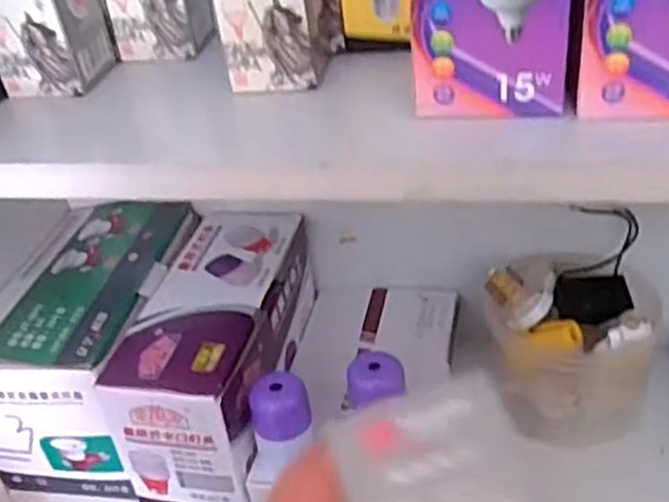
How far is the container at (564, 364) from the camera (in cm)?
54.0
